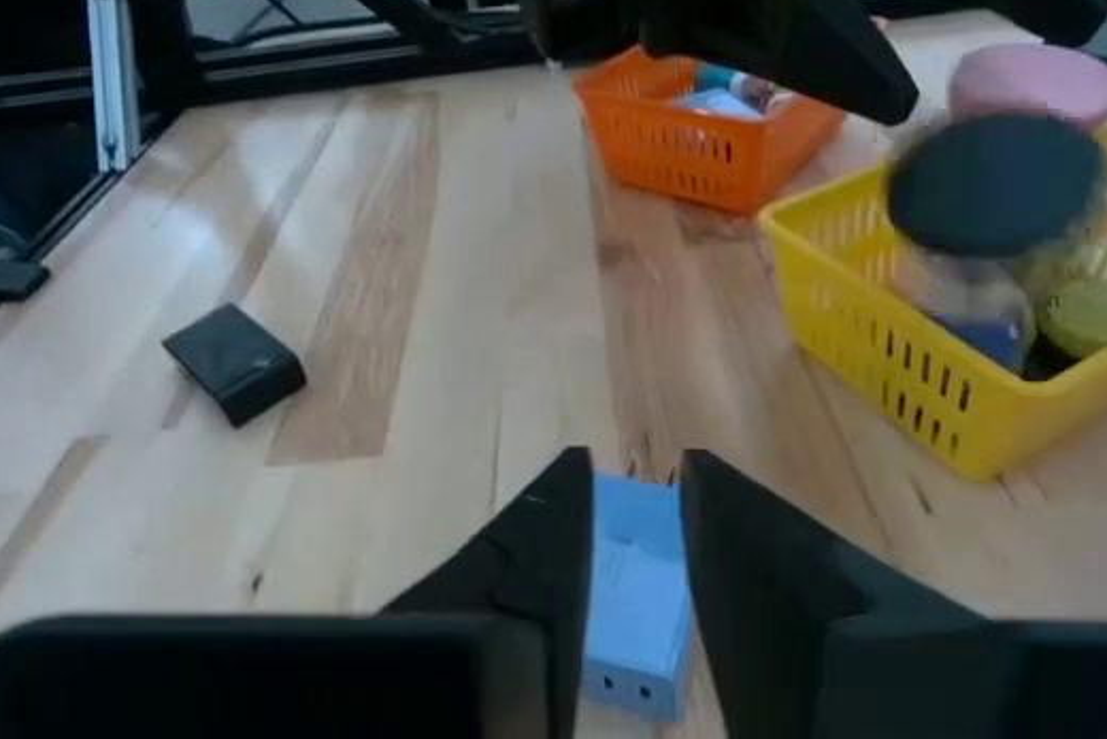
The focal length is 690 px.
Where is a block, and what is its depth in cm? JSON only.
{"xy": [233, 356], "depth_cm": 28.4}
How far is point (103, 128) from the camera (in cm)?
48.8
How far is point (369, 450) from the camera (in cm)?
25.9
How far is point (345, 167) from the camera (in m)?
0.448
